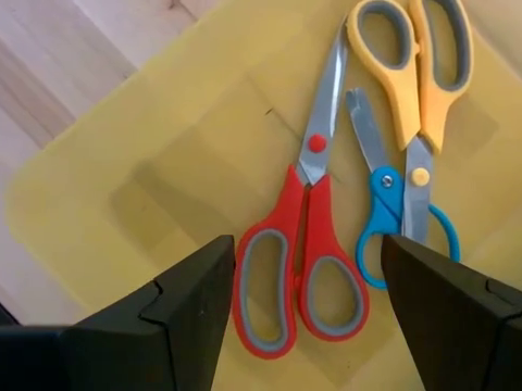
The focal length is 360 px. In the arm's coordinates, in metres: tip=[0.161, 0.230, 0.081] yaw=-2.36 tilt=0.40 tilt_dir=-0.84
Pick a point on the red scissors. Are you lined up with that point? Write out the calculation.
Red scissors: at (278, 226)
Spot straight below the gripper: (299, 232)
Gap right in the image: about -0.011 m
Gap up in the image: about 0.003 m
Image right, in the arm's axes = (cos(yaw), sin(yaw)) = (cos(-2.36), sin(-2.36)) = (-0.710, -0.704)
Image up, in the arm's axes = (-sin(yaw), cos(yaw)) = (0.704, -0.710)
Move = gap right * image right + gap up * image up = -0.011 * (-0.710, -0.704) + 0.003 * (0.704, -0.710) = (0.010, 0.006) m
Target = tip + move = (0.161, 0.230) + (0.010, 0.006) = (0.171, 0.236) m
Distance to move = sqrt(0.010^2 + 0.006^2) = 0.012 m
Lined up (within 0.02 m)? 0.012 < 0.02, so yes
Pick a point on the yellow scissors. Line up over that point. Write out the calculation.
Yellow scissors: at (421, 96)
Spot straight below the gripper: (299, 232)
Gap right in the image: about 0.071 m
Gap up in the image: about 0.077 m
Image right, in the arm's axes = (cos(yaw), sin(yaw)) = (cos(-2.36), sin(-2.36)) = (-0.710, -0.704)
Image up, in the arm's axes = (-sin(yaw), cos(yaw)) = (0.704, -0.710)
Move = gap right * image right + gap up * image up = 0.071 * (-0.710, -0.704) + 0.077 * (0.704, -0.710) = (0.004, -0.105) m
Target = tip + move = (0.161, 0.230) + (0.004, -0.105) = (0.165, 0.125) m
Distance to move = sqrt(0.004^2 + (-0.105)^2) = 0.105 m
Lined up already (within 0.02 m)? 0.105 >= 0.02, so no
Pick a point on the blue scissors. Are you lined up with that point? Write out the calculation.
Blue scissors: at (385, 222)
Spot straight below the gripper: (299, 232)
Gap right in the image: about 0.048 m
Gap up in the image: about 0.006 m
Image right, in the arm's axes = (cos(yaw), sin(yaw)) = (cos(-2.36), sin(-2.36)) = (-0.710, -0.704)
Image up, in the arm's axes = (-sin(yaw), cos(yaw)) = (0.704, -0.710)
Move = gap right * image right + gap up * image up = 0.048 * (-0.710, -0.704) + 0.006 * (0.704, -0.710) = (-0.030, -0.038) m
Target = tip + move = (0.161, 0.230) + (-0.030, -0.038) = (0.131, 0.192) m
Distance to move = sqrt((-0.030)^2 + (-0.038)^2) = 0.048 m
Lined up (within 0.02 m)? 0.048 >= 0.02, so no
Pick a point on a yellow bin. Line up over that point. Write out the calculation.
Yellow bin: at (156, 178)
Spot straight below the gripper: (299, 232)
Gap right in the image: about -0.079 m
Gap up in the image: about 0.029 m
Image right, in the arm's axes = (cos(yaw), sin(yaw)) = (cos(-2.36), sin(-2.36)) = (-0.710, -0.704)
Image up, in the arm's axes = (-sin(yaw), cos(yaw)) = (0.704, -0.710)
Move = gap right * image right + gap up * image up = -0.079 * (-0.710, -0.704) + 0.029 * (0.704, -0.710) = (0.077, 0.035) m
Target = tip + move = (0.161, 0.230) + (0.077, 0.035) = (0.238, 0.265) m
Distance to move = sqrt(0.077^2 + 0.035^2) = 0.085 m
Lined up already (within 0.02 m)? 0.085 >= 0.02, so no
